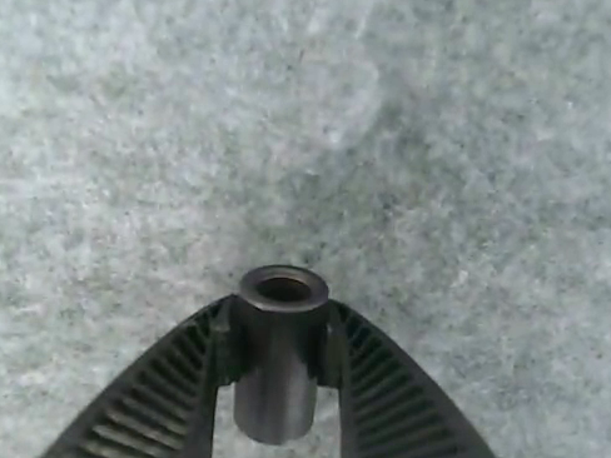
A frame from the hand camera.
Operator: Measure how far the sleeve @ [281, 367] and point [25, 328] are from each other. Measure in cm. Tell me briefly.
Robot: 6.3 cm or so.
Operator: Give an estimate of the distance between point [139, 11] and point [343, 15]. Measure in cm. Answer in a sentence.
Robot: It comes to 4.5 cm.
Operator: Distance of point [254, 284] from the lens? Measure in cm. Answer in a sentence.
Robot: Point [254, 284] sits about 11.8 cm away.
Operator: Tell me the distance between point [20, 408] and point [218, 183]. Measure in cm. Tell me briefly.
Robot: Approximately 7.1 cm.
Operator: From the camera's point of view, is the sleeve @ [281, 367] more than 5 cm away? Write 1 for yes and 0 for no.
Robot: 1
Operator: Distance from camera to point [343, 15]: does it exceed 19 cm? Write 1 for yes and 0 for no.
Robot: 0
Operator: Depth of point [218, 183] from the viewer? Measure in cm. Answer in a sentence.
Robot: It's 13.0 cm away.
